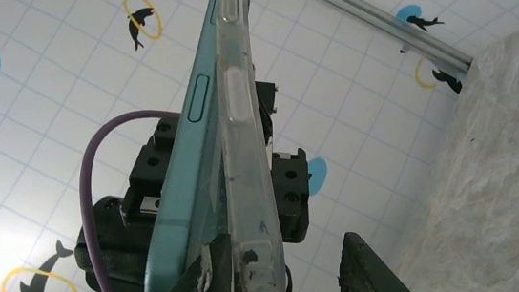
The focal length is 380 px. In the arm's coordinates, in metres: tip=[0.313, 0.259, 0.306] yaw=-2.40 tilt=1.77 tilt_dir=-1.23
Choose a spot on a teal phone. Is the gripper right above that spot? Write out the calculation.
Teal phone: at (183, 146)
Spot straight below the gripper: below the picture
Gap right in the picture ≈ 0.010 m
Gap up in the picture ≈ 0.005 m
Picture right, in the arm's axes = (cos(yaw), sin(yaw)) = (cos(-2.40), sin(-2.40)) = (-0.737, -0.675)
Picture up, in the arm's axes = (-sin(yaw), cos(yaw)) = (0.675, -0.737)
Move = gap right × picture right + gap up × picture up = 0.010 × (-0.737, -0.675) + 0.005 × (0.675, -0.737) = (-0.004, -0.010) m
Goal = tip + move = (0.313, 0.259) + (-0.004, -0.010) = (0.309, 0.249) m
Length of the move = √((-0.004)² + (-0.010)²) = 0.011 m
Lined up (within 0.02 m)? 0.011 < 0.02, so yes
